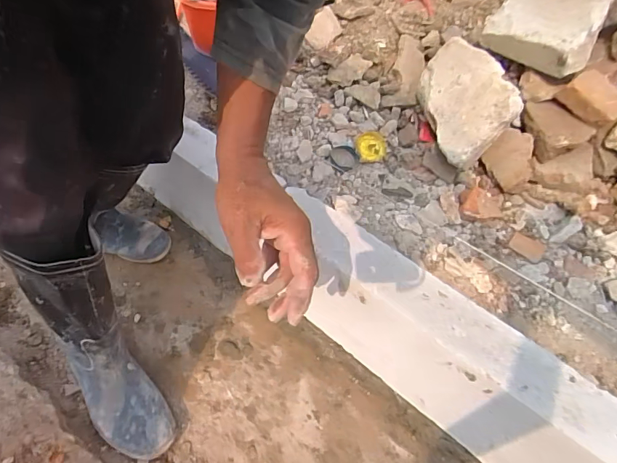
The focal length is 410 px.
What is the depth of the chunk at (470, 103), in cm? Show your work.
Edges: (504, 71), (436, 143)
Actual size: about 20.2 cm
Size in the image = sqrt((504 - 436)^2 + (143 - 71)^2) = 99 px
Distance from the camera = focal length * actual size / size in the image = 410 * 20.2 / 99 = 83.7 cm
